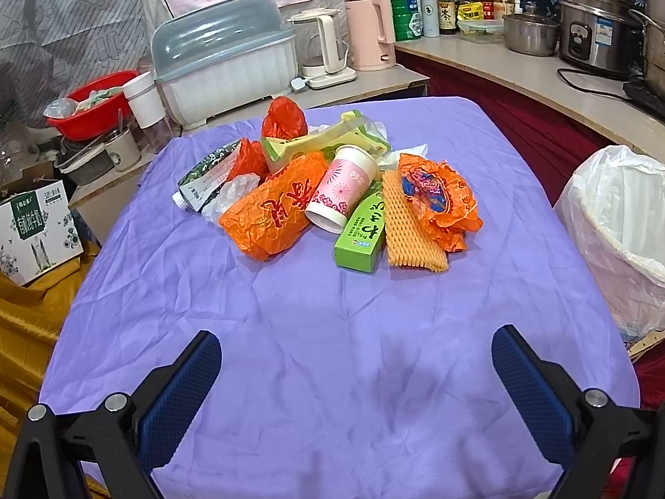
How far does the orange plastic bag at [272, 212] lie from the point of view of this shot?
Roughly 34.3 centimetres
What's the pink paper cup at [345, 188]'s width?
Roughly 4.8 centimetres
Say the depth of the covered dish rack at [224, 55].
Roughly 70.4 centimetres
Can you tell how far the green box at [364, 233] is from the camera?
Roughly 33.9 centimetres
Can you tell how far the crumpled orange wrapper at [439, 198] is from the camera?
Roughly 35.9 centimetres
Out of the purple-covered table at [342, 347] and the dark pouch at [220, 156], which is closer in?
The purple-covered table
